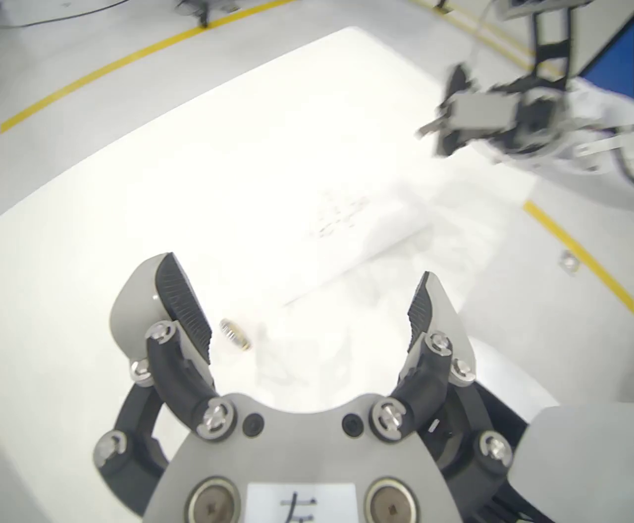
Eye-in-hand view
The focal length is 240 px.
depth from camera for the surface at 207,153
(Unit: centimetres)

Roughly 39.0 centimetres from the viewpoint.

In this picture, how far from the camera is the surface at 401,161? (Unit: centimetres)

Roughly 43.9 centimetres from the viewpoint.

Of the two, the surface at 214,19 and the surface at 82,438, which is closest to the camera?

The surface at 82,438 is closer to the camera.

